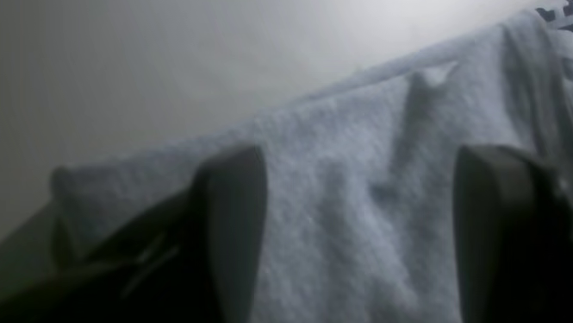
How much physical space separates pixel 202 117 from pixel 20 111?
58 millimetres

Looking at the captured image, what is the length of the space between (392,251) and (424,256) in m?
0.013

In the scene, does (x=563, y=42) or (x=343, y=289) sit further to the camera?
(x=563, y=42)

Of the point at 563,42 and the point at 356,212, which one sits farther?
the point at 563,42

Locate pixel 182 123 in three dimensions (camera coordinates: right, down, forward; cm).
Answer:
(-3.8, -1.4, 19.1)

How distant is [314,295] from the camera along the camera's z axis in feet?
0.536

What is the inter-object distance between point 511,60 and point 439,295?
12.0 cm

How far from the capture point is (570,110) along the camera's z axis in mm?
216

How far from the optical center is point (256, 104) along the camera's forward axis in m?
0.201

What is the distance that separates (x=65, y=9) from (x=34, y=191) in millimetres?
67

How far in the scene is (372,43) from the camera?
0.225 meters

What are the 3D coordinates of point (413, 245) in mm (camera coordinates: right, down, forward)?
(49, 33, 175)

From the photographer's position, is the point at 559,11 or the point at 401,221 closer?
the point at 401,221

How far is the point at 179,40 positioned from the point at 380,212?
0.340ft

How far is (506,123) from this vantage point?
0.207m

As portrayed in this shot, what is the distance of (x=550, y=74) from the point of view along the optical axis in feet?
0.702

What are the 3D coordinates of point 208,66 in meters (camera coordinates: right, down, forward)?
(-0.029, -0.037, 0.200)

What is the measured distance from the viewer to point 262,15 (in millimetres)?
212

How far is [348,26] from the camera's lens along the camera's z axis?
0.732 feet

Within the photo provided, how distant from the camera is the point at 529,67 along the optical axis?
214 mm

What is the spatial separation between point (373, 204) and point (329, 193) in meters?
0.018
